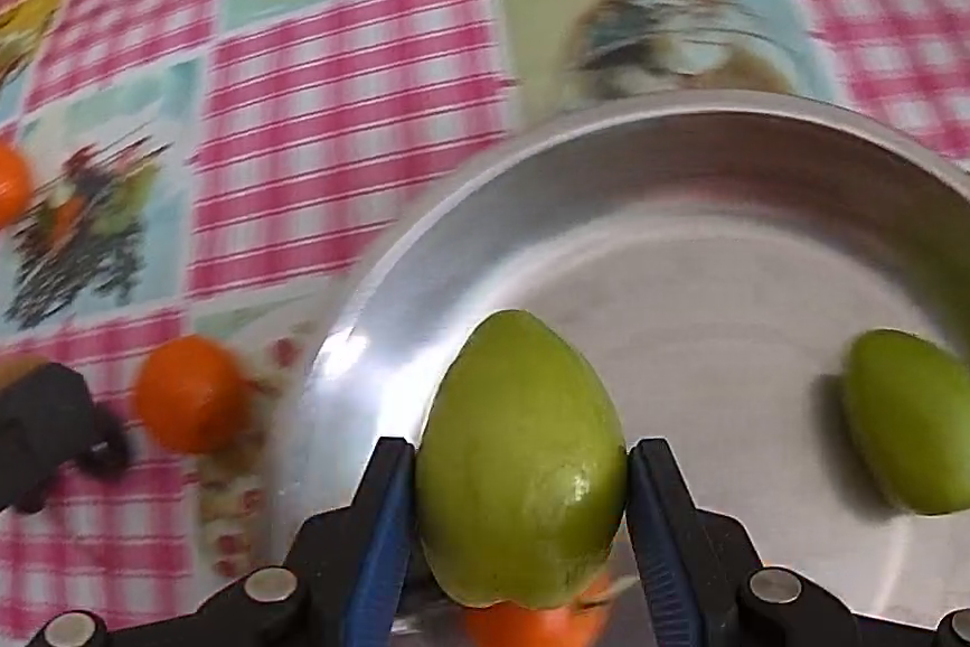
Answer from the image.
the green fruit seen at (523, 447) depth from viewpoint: 105 millimetres.
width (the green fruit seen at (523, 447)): 34 millimetres.
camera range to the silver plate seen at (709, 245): 203 millimetres.
